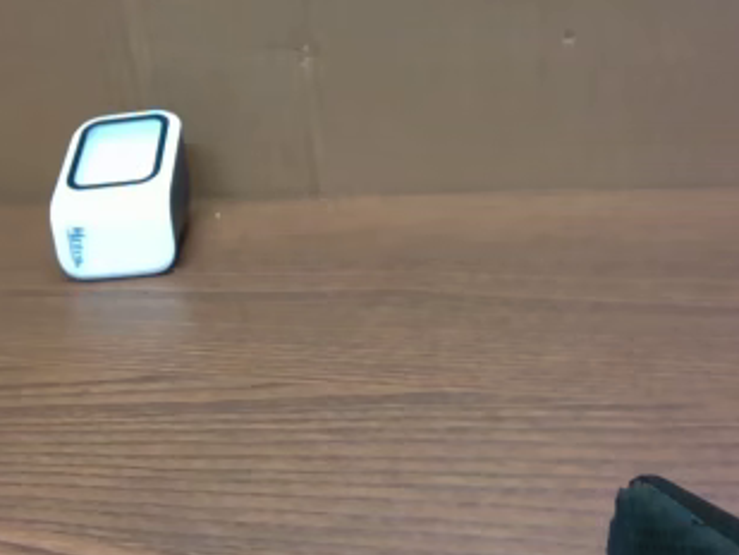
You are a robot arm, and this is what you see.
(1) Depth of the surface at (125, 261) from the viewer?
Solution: 21.2 in.
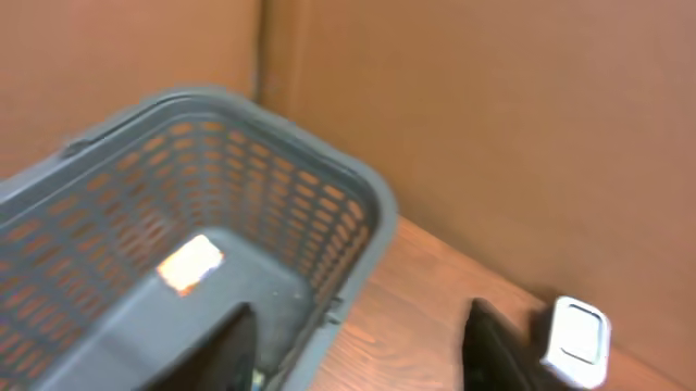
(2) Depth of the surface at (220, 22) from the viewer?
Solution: 23.2 in.
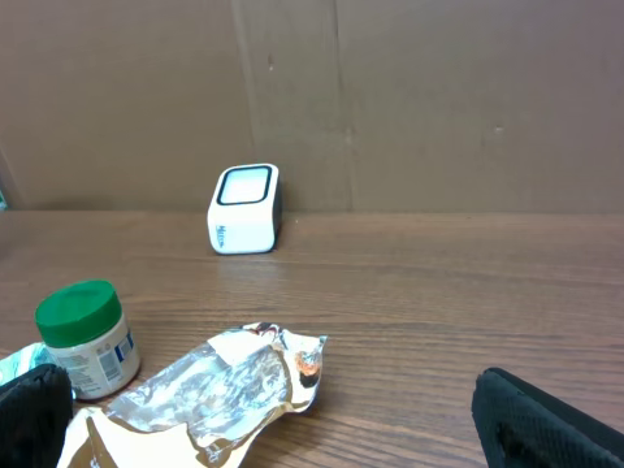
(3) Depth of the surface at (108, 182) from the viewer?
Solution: 31.4 in.
